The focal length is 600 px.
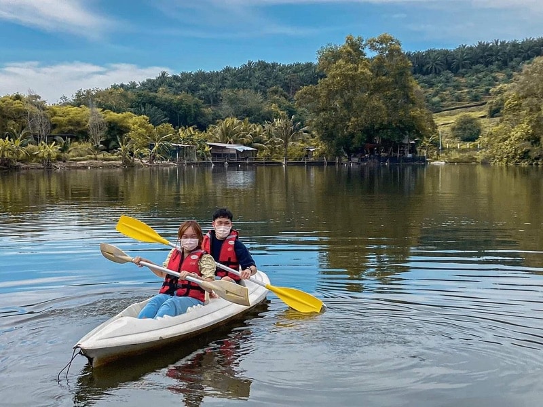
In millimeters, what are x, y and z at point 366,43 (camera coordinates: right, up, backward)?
(10698, 18008, -67312)

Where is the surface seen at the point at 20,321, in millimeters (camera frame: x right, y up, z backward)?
(-3086, -1449, -7383)

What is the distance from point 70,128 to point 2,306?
71.1 meters

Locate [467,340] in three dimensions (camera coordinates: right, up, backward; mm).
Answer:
(2157, -1501, -6586)

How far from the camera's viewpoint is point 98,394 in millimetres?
5359

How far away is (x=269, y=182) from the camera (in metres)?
37.7

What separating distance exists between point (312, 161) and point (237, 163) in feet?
32.6

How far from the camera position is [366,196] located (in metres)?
25.3

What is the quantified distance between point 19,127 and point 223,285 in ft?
226

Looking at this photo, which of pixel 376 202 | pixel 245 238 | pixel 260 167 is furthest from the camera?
pixel 260 167

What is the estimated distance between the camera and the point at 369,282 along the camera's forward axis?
945 cm

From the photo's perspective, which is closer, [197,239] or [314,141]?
[197,239]

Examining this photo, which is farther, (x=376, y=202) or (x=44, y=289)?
(x=376, y=202)

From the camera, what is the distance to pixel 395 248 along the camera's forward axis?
1259cm

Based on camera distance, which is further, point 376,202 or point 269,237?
point 376,202

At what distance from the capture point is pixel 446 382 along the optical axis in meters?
5.52

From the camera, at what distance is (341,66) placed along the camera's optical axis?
66.4 metres

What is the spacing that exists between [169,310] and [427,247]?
7456 mm

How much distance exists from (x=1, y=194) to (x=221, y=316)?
23.3 meters

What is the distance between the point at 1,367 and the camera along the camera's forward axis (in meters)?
5.87

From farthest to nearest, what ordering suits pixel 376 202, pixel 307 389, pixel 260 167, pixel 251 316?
1. pixel 260 167
2. pixel 376 202
3. pixel 251 316
4. pixel 307 389

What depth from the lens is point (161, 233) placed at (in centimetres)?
1452

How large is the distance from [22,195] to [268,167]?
46.4m
